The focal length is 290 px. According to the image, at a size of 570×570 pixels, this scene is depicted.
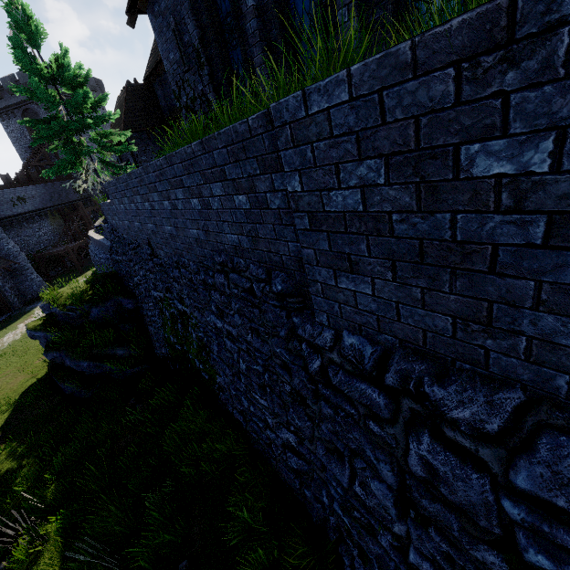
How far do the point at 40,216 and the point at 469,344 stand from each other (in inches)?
1785

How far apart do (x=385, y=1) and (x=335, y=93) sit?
5188 mm

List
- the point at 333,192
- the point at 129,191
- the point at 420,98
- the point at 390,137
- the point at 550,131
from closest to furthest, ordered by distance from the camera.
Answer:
the point at 550,131
the point at 420,98
the point at 390,137
the point at 333,192
the point at 129,191

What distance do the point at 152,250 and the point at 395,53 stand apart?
8.41 m

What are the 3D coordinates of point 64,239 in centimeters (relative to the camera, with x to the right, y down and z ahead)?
(-2848, -582, 3746)

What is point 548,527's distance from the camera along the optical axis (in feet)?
5.95

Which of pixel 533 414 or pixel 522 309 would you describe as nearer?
pixel 522 309

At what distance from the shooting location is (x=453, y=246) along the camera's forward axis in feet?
6.11

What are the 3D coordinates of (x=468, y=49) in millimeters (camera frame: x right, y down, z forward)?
(874, -1123, 1409)

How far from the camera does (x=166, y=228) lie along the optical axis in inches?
266

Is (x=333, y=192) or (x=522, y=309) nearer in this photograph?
(x=522, y=309)

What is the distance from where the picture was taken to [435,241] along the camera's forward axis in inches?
76.4

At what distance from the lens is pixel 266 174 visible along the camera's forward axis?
123 inches

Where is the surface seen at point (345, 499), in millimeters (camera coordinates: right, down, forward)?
(800, 2827, 3854)

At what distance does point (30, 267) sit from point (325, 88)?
1472 inches

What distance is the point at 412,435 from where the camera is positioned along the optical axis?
2559 millimetres

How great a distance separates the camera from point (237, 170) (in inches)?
139

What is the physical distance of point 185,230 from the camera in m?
5.81

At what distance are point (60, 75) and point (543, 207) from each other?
18.8 metres

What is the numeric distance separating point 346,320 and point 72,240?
46477 mm

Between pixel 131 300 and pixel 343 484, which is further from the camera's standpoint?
pixel 131 300

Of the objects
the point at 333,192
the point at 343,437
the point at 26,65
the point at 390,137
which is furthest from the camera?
the point at 26,65

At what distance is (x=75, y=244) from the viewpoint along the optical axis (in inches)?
1263
